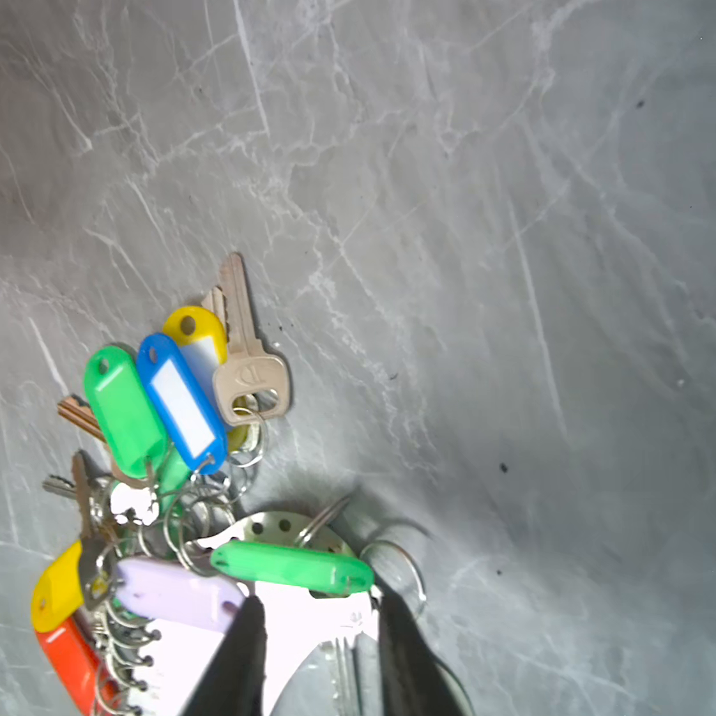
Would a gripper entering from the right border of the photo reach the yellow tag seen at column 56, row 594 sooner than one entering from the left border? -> no
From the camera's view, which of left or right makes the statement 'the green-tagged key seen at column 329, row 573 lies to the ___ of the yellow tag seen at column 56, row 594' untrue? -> left
